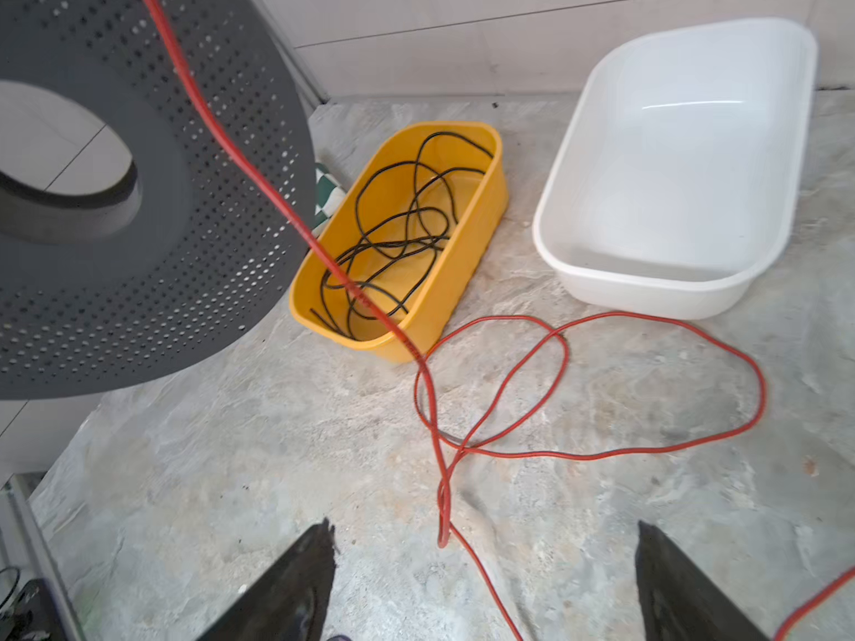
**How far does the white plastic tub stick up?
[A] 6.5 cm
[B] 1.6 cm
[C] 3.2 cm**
A

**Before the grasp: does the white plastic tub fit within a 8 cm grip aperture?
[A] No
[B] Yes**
A

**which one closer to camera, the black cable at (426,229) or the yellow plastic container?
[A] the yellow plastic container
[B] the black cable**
A

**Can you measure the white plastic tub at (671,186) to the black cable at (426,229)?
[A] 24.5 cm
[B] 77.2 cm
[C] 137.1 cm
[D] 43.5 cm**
A

